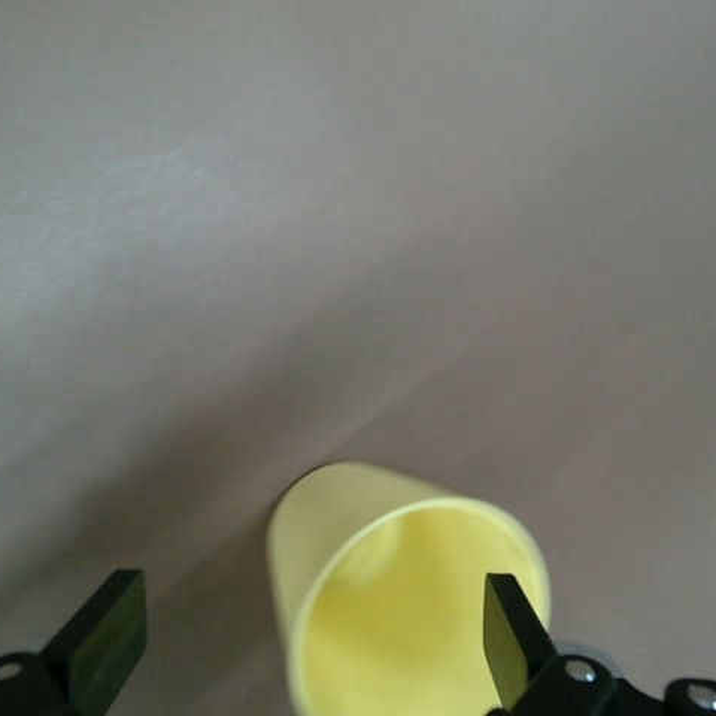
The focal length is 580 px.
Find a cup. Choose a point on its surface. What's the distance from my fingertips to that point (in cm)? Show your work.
Where the fingertips would meet: pixel (317, 583), depth ≈ 16.4 cm
Cup: pixel (384, 555), depth ≈ 23.1 cm
Forward = object depth − fingertip depth = 23.1 − 16.4 = 6.7 cm
Right of the fingertips ≈ 2.2 cm
Down from the fingertips ≈ 1.4 cm
Total distance = √(forward² + right² + down²) = √(6.7² + 2.2² + 1.4²) = 7.2 cm
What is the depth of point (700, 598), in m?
0.31
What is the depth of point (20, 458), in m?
0.19
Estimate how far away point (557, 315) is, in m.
0.26
